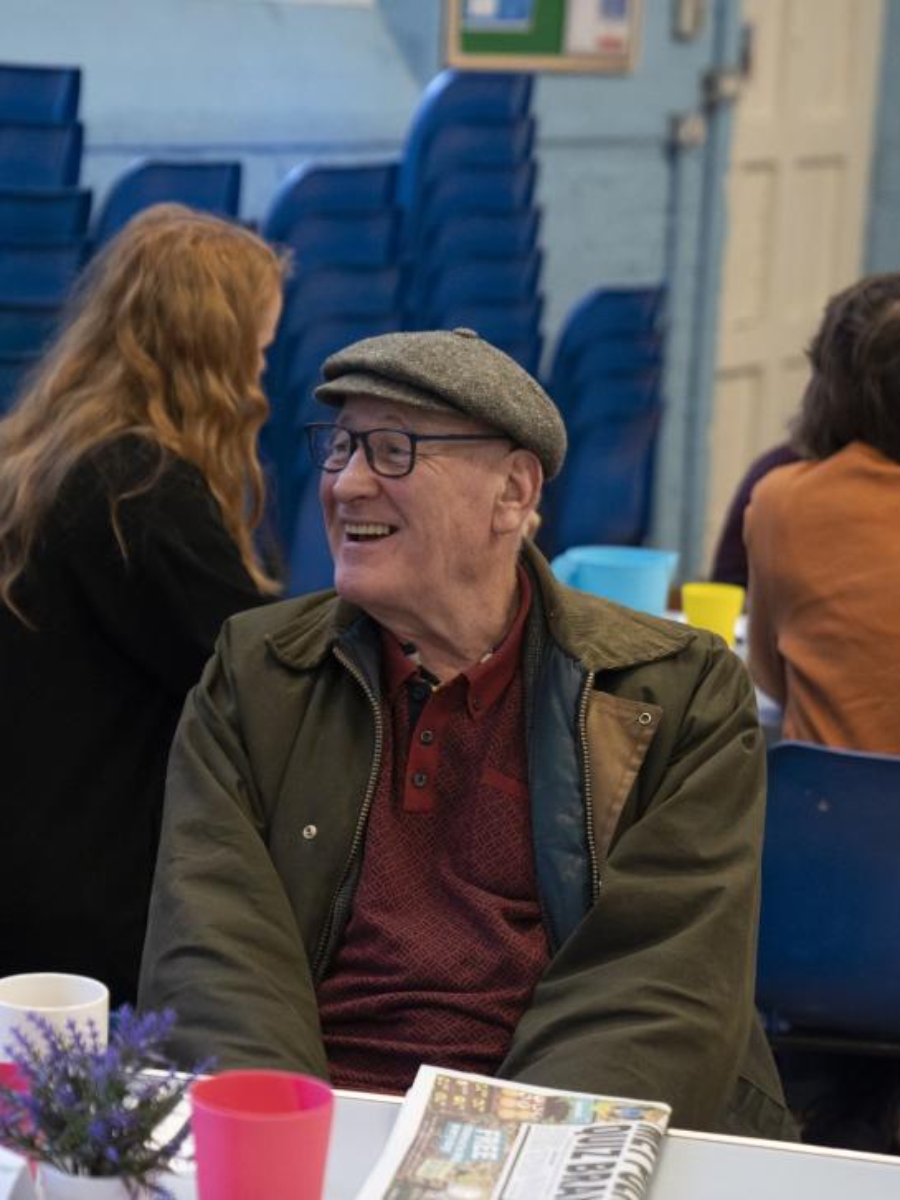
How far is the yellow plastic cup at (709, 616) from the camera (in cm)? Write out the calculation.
Edge pixels: (731, 584), (731, 648)
Physical size ≈ 6.6 cm
Size in the image = 648 - 584 = 64 px
Focal length ≈ 3720 px
Depth = focal length * physical size / size in the image = 3720 * 6.6 / 64 = 383.6 cm
